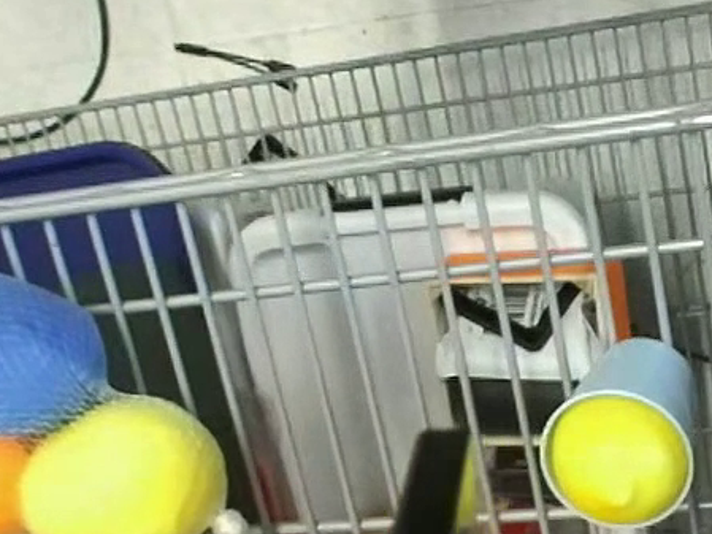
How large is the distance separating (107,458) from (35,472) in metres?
0.03

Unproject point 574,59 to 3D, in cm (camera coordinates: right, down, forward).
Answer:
(19.8, -18.9, 105.0)

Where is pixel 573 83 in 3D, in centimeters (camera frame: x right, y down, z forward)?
(19.3, -16.4, 103.1)

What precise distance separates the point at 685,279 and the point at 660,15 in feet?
0.79

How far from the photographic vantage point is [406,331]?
86.4 centimetres

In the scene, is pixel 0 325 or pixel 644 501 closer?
pixel 644 501

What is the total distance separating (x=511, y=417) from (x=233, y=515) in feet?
1.30

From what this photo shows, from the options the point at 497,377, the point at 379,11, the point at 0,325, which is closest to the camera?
the point at 0,325

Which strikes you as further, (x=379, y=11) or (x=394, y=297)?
(x=379, y=11)

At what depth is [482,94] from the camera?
1085 mm

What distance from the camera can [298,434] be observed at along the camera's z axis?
3.174 feet

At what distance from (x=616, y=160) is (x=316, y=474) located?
385 millimetres

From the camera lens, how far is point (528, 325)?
0.81 m

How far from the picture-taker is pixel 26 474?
475 millimetres

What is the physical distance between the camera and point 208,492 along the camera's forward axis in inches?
18.04

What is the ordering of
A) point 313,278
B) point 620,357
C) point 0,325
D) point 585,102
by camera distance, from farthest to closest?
1. point 585,102
2. point 313,278
3. point 0,325
4. point 620,357

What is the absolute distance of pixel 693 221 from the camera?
101.6 centimetres

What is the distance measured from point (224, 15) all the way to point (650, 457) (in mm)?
962

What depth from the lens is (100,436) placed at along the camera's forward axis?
459 millimetres

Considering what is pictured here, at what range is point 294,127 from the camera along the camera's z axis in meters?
1.20

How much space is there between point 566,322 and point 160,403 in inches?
15.39

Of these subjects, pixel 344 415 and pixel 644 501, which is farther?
pixel 344 415

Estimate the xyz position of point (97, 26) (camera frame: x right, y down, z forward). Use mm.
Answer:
(-255, -244, 1285)
